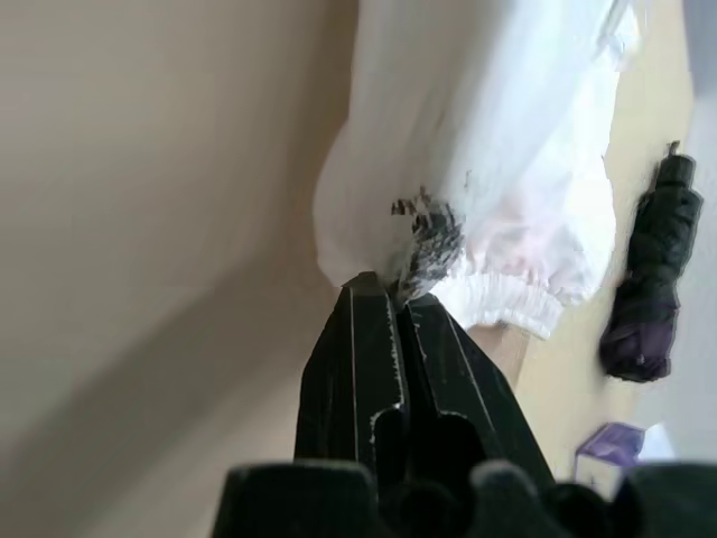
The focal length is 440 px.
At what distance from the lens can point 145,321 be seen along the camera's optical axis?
0.333 ft

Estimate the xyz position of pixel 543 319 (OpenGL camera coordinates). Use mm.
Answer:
(88, -23, -202)

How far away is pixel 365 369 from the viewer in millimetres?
62

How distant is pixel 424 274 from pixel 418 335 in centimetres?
1.1

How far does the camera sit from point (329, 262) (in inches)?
4.24

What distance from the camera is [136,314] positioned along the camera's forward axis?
0.327 ft

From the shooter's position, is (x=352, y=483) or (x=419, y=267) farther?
(x=419, y=267)

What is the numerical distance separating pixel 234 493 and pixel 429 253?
4.5cm

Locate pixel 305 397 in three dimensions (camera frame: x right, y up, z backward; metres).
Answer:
(-0.007, -0.019, -0.066)

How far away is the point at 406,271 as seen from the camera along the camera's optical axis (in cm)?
7.4

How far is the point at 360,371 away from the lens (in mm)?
62

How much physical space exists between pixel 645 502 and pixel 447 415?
0.075 feet

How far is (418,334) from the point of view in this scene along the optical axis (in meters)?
0.069

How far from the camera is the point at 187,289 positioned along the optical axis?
0.107 meters

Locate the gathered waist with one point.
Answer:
(505, 297)

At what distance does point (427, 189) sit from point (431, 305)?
19 millimetres

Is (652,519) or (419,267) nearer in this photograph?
(652,519)

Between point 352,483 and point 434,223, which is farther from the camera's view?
point 434,223
